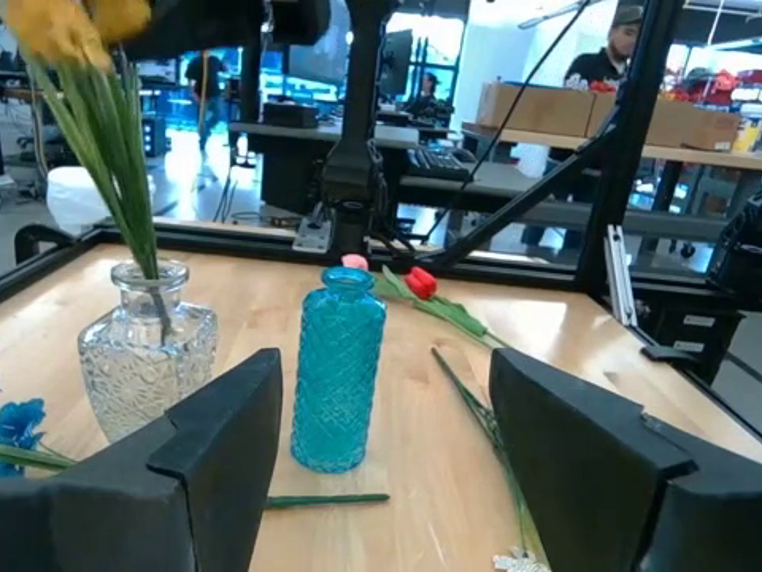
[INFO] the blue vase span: 0.139 m
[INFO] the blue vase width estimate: 0.049 m
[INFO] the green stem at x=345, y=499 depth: 0.324 m
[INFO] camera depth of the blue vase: 0.310 m
